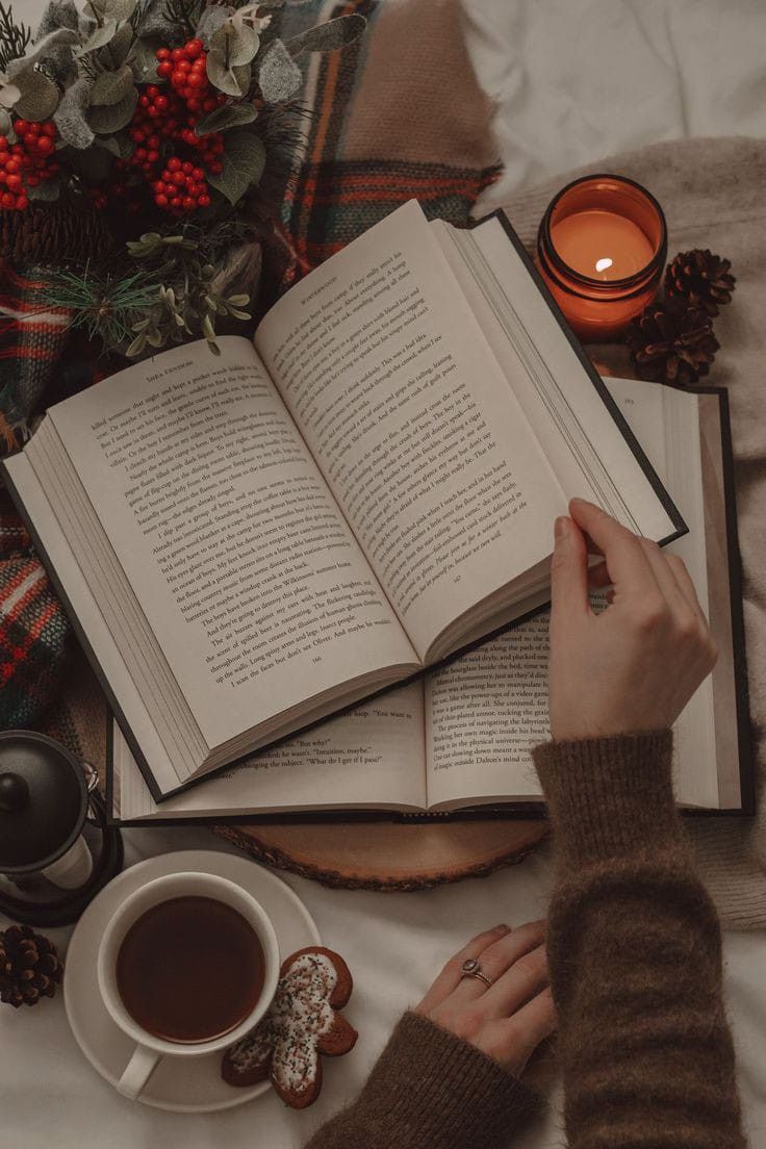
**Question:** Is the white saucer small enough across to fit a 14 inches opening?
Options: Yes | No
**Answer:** Yes

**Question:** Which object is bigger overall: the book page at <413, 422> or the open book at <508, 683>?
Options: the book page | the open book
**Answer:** the open book

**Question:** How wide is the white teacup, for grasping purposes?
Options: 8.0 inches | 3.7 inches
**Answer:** 3.7 inches

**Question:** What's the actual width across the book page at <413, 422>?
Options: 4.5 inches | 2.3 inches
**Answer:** 4.5 inches

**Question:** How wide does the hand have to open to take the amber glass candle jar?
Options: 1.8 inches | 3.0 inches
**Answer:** 3.0 inches

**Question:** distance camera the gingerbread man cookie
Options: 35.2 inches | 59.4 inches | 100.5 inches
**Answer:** 35.2 inches

